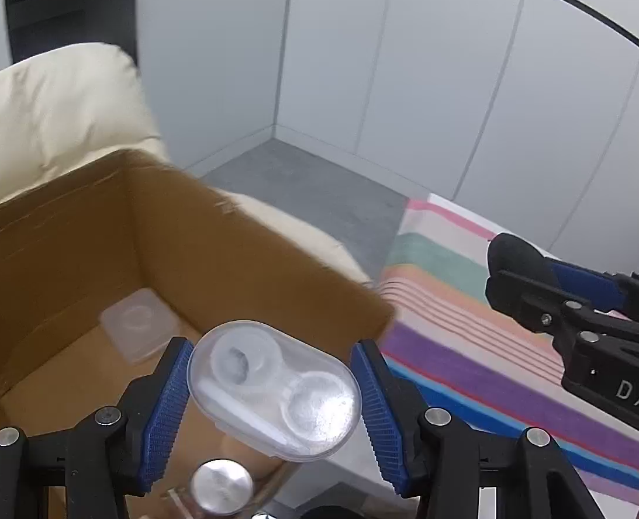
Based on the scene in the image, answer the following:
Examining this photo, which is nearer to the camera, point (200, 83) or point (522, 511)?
point (522, 511)

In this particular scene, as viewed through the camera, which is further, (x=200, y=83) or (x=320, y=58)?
(x=320, y=58)

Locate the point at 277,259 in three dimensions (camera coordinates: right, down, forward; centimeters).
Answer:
(-3.1, 0.0, 26.7)

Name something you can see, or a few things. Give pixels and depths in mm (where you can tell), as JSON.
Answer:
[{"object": "small round silver lid", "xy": [221, 487], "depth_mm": 250}, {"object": "open brown cardboard box", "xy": [51, 270], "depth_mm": 294}, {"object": "clear square plastic container", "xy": [140, 326]}]

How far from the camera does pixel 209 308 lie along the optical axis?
1.215 ft

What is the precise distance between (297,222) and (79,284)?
26.9 cm

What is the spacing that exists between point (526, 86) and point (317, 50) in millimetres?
837

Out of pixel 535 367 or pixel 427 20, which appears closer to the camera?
pixel 535 367

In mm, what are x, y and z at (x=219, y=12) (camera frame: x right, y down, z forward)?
(-306, -832, 963)

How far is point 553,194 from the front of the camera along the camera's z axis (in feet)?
3.759

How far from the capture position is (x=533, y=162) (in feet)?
3.711

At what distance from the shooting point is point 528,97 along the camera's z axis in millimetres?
1009

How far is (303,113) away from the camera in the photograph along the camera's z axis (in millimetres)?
1528

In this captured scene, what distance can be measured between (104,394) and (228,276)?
20.5 centimetres

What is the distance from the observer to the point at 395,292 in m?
0.475

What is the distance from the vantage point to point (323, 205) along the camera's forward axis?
135.7 cm

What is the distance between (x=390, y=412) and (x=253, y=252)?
0.216 m

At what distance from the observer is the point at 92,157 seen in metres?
0.414
